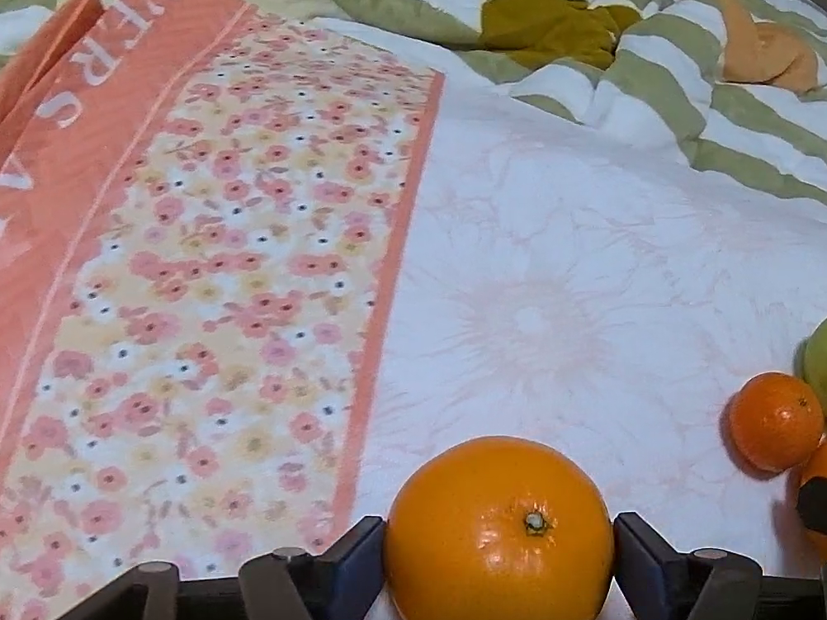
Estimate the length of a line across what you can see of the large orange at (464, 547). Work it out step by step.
Real size ≈ 5.2 cm
Opposite edges: (385, 536), (611, 568)
Apparent size = √((611 - 385)² + (568 - 536)²) = 228 px
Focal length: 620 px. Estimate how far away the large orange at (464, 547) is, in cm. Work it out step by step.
Depth = focal length × real size / apparent size = 620 × 5.2 / 228 = 14.1 cm
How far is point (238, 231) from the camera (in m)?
0.196
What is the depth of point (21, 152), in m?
0.173
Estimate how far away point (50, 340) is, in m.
0.160
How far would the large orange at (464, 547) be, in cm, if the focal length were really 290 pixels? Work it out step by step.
Depth = focal length × real size / apparent size = 290 × 5.2 / 228 = 6.6 cm
